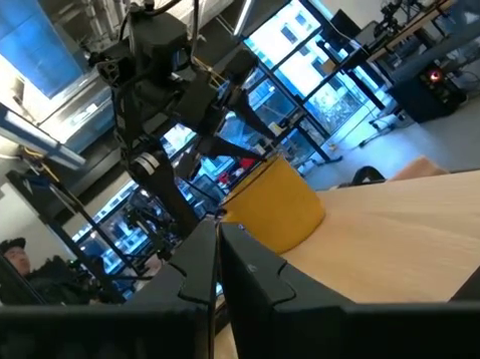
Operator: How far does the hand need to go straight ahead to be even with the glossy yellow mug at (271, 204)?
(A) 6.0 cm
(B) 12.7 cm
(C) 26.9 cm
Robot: (C)
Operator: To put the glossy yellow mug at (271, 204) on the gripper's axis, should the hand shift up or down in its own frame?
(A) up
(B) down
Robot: (B)
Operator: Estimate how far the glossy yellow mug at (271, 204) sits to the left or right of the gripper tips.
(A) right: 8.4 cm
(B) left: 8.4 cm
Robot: (A)
